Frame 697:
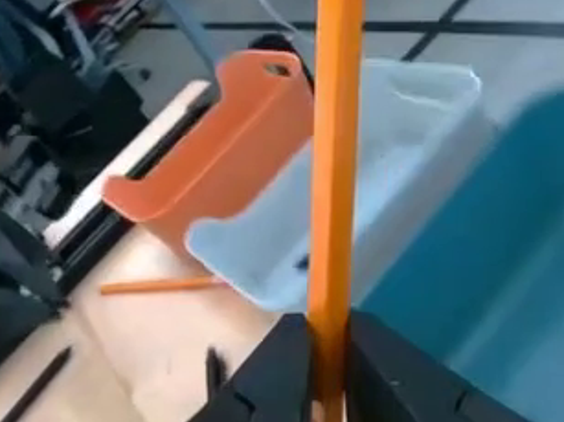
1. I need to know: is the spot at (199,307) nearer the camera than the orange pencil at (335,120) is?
nope
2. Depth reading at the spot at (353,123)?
9.8cm
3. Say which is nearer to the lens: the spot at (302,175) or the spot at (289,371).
the spot at (289,371)
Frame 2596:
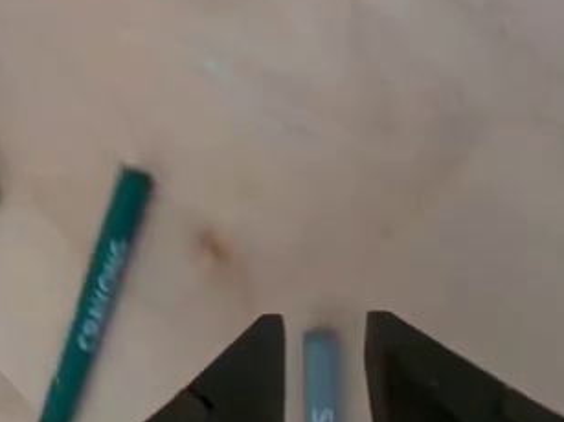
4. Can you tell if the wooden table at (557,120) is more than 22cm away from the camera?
nope
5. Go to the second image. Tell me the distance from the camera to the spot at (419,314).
14.3cm
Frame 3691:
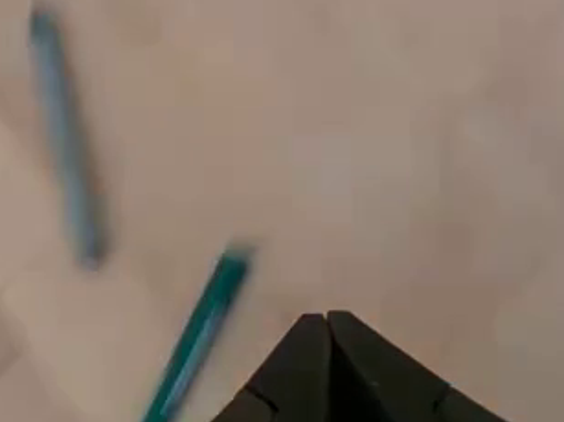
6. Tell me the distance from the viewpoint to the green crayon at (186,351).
17.4cm
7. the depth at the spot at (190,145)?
18.4cm
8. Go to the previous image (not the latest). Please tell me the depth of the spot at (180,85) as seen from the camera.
15.2cm
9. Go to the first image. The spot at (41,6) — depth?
311.1cm
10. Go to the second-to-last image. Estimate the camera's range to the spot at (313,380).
14.8cm
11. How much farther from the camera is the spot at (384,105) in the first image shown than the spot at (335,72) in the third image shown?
28.4cm
